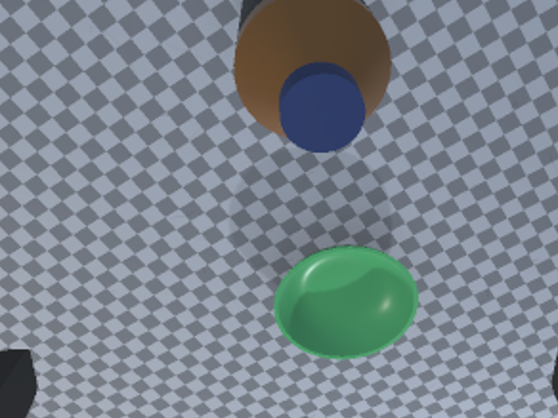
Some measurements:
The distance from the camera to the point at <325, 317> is 45 centimeters.
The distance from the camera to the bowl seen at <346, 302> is 45 centimeters.
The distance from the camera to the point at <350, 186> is 40 centimeters.
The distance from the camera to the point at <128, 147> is 38 centimeters.
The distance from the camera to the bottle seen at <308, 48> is 21 centimeters.
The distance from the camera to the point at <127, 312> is 45 centimeters.
